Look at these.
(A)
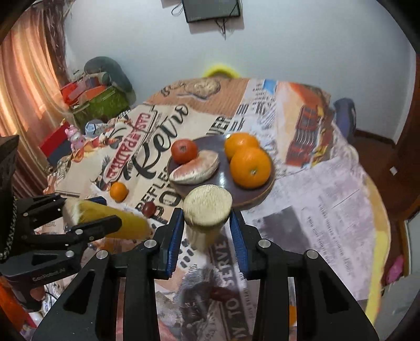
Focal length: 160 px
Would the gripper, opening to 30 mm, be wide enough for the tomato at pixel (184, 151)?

No.

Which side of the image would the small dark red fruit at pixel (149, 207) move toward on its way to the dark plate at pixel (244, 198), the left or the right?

Right.

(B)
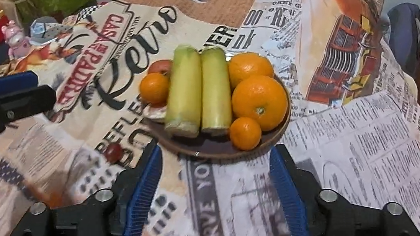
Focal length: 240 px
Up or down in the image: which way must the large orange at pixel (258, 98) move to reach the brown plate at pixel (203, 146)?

Down.

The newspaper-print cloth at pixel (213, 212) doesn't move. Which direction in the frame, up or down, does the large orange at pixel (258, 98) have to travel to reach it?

Down.

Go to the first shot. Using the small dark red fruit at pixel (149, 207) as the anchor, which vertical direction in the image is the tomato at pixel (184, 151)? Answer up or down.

Up.

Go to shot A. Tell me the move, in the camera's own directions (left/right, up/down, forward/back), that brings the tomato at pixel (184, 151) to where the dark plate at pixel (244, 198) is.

94 mm right, 76 mm down, 46 mm back.

